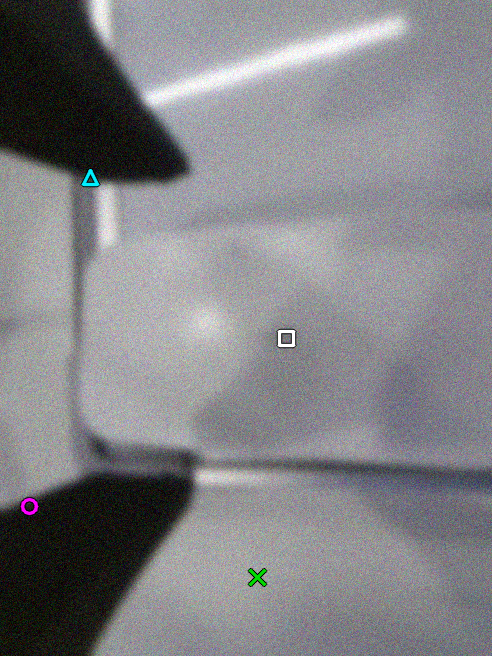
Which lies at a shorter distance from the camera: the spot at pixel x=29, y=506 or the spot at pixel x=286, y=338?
spot at pixel x=29, y=506
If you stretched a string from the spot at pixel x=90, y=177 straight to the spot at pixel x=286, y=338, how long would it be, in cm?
6.3
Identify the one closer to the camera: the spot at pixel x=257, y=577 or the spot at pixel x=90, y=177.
spot at pixel x=90, y=177
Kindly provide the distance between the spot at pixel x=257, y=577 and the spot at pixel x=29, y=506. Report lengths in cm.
10.1
